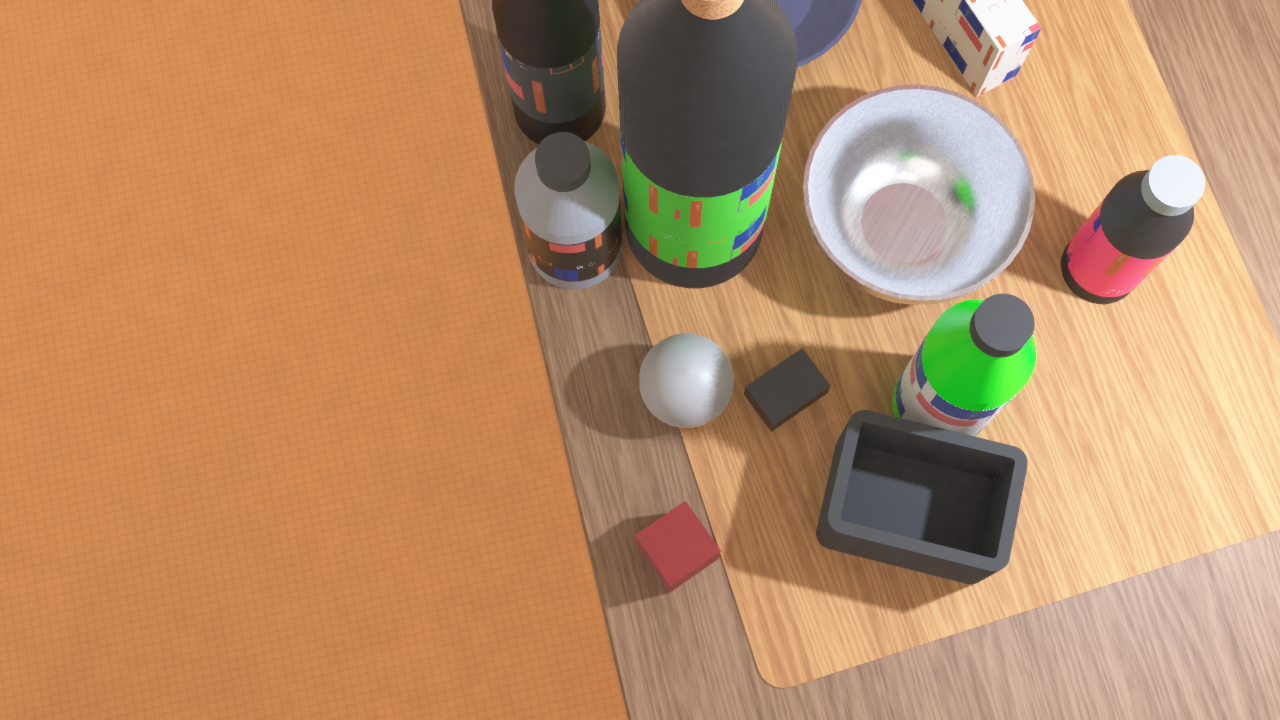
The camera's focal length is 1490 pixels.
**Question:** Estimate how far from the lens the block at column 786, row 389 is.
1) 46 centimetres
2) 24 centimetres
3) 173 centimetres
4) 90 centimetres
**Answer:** 4

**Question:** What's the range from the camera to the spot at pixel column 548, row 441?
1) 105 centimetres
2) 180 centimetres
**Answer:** 2

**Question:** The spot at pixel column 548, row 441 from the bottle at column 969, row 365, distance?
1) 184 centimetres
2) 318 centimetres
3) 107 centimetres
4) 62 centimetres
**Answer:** 3

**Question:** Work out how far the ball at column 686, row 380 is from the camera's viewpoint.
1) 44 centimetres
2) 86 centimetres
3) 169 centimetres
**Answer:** 2

